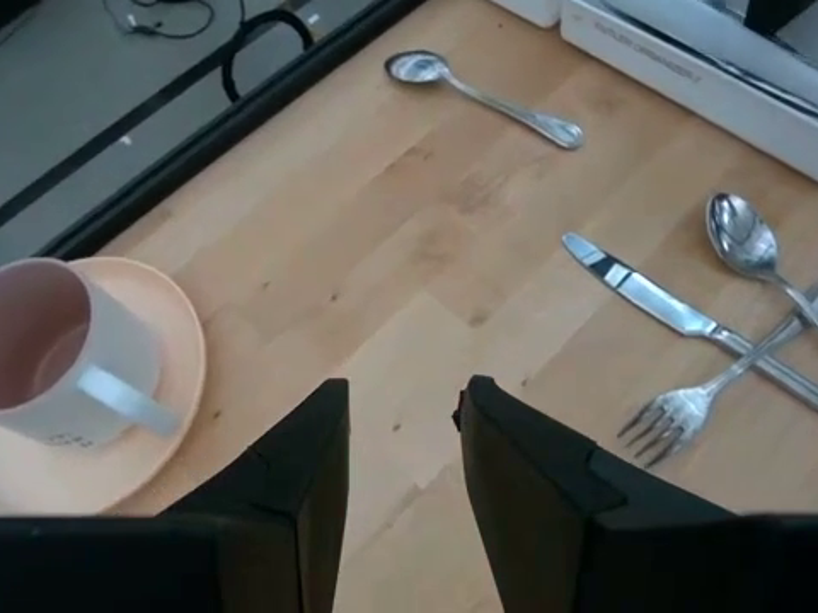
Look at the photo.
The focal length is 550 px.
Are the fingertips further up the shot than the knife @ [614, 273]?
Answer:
No.
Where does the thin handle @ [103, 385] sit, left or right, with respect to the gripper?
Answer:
Pretty sure it's left.
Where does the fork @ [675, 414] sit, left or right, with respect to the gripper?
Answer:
Pretty sure it's right.
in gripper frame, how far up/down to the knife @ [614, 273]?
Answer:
Shift 45 mm down.
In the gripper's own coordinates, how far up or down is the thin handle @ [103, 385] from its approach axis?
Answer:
It's 79 mm down in the gripper's frame.
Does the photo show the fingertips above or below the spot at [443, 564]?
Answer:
In the photo, the fingertips are above the spot at [443, 564].
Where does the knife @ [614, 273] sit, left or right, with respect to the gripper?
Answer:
Pretty sure it's right.
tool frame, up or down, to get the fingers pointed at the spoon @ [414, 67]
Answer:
Shift up.
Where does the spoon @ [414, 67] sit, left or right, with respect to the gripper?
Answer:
Pretty sure it's right.
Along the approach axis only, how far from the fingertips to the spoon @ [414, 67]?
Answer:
Something like 408 mm.
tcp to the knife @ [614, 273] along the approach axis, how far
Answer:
Around 255 mm forward.
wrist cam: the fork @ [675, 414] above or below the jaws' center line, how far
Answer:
110 mm down.
